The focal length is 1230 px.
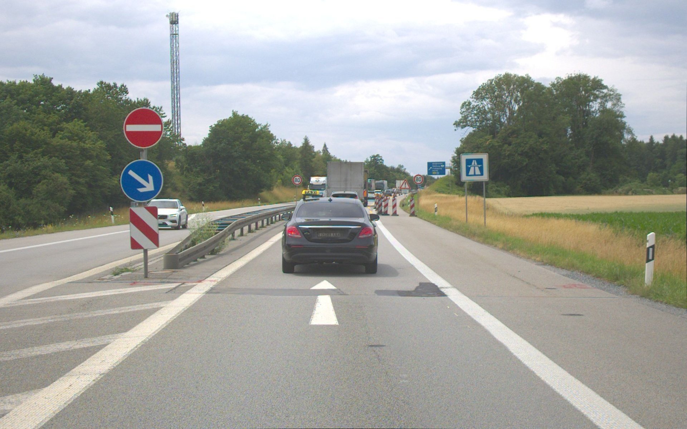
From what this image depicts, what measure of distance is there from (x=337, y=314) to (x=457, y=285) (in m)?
5.64

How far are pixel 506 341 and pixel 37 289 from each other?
8871 mm

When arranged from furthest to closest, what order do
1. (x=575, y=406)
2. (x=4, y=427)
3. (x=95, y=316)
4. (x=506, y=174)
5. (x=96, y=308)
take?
(x=506, y=174), (x=96, y=308), (x=95, y=316), (x=575, y=406), (x=4, y=427)

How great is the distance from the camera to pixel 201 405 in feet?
29.1

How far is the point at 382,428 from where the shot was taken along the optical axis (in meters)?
8.05

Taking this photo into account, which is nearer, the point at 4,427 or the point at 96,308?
the point at 4,427

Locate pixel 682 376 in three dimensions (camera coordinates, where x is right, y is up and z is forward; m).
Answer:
(2.97, -1.44, 10.68)

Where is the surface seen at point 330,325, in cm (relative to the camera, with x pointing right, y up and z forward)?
(-12, -136, 1455)

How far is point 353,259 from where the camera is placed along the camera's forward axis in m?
21.9

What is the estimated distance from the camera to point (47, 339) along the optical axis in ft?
41.5

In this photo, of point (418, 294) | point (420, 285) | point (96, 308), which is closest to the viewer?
point (96, 308)

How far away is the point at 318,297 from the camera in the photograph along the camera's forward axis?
18314 millimetres

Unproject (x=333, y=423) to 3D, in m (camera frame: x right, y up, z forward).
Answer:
(-0.05, -1.43, 8.28)

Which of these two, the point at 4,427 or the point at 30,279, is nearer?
the point at 4,427

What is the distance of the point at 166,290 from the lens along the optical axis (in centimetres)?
1951

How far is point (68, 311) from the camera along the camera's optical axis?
51.8ft

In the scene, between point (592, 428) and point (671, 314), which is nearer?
point (592, 428)

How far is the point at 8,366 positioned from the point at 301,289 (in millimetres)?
9433

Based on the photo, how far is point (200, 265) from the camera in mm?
25988

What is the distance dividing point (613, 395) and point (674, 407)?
0.64 meters

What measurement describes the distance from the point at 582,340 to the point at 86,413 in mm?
6558

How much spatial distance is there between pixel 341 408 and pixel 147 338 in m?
4.57

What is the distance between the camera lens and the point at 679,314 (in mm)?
16675
